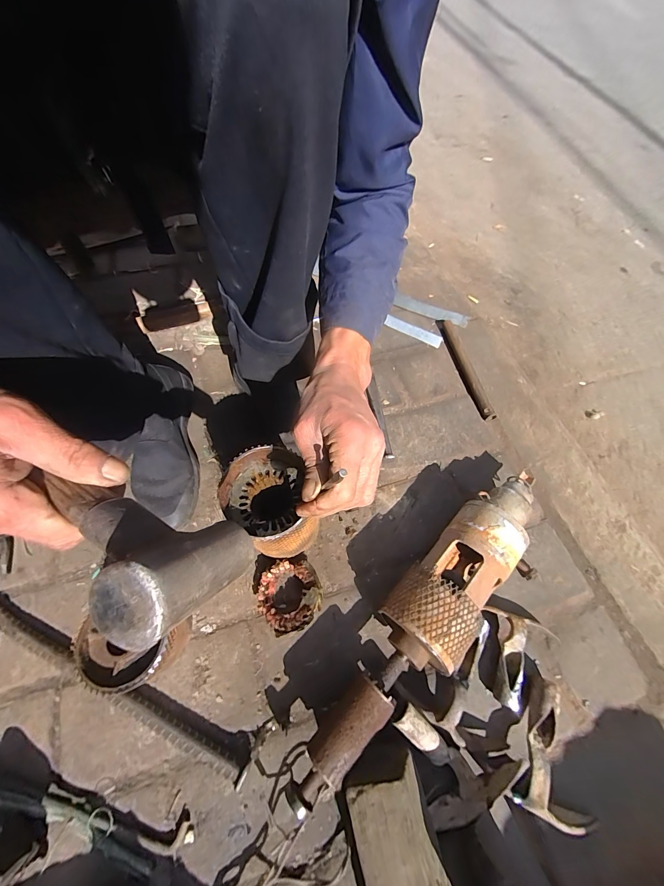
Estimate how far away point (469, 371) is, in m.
0.636
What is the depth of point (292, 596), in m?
0.419
